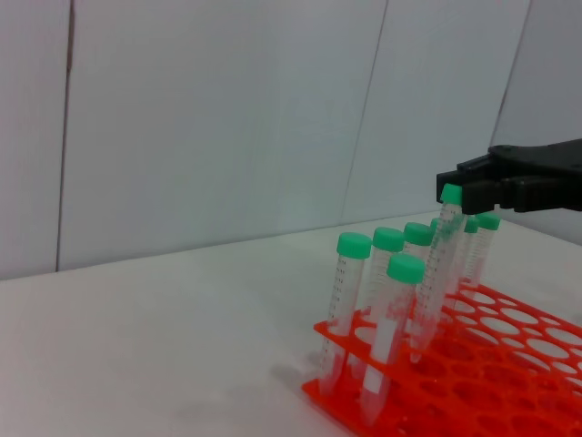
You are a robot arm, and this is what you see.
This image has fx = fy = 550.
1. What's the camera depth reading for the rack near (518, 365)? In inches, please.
Approximately 14.3 in.
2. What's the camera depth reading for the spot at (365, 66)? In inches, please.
Approximately 27.2 in.
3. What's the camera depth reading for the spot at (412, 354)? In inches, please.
Approximately 14.0 in.
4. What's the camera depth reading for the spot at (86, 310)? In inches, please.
Approximately 17.3 in.
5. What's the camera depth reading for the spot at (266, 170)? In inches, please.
Approximately 25.1 in.
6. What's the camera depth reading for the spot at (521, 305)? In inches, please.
Approximately 18.3 in.
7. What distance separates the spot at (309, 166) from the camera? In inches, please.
Approximately 27.0 in.
